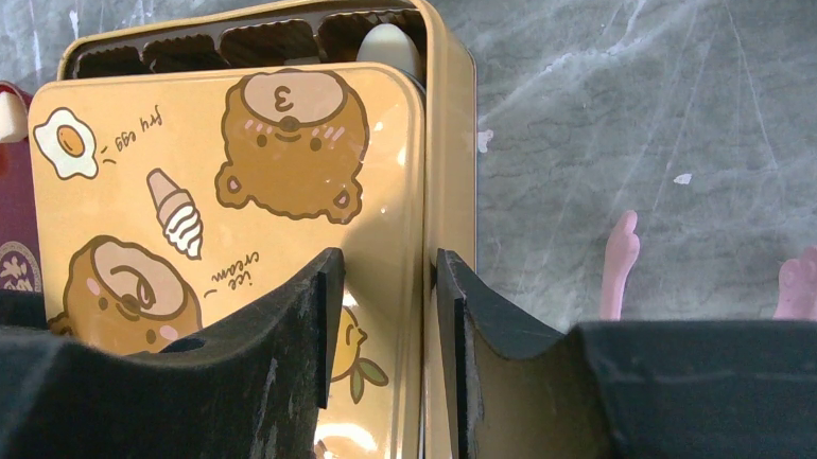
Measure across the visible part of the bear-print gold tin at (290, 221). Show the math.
Actual size ≈ 19.2 cm
Edge pixels: (38, 221), (474, 221)
Size in the image = 474 - 38 = 436 px
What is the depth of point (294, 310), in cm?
9.3
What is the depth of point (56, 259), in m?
0.203
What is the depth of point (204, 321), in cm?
17.7
